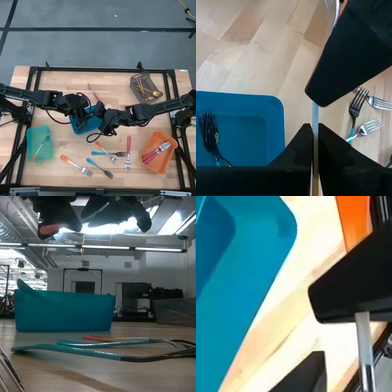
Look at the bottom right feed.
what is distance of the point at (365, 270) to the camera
approx. 11.0 cm
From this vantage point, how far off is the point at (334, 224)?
approx. 45.5 cm
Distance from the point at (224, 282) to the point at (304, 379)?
approx. 24.1 cm
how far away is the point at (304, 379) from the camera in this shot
approx. 8.1 cm
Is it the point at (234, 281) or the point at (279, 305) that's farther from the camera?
the point at (279, 305)
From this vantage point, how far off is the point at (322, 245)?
approx. 44.2 cm
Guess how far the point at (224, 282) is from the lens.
approx. 31.1 cm
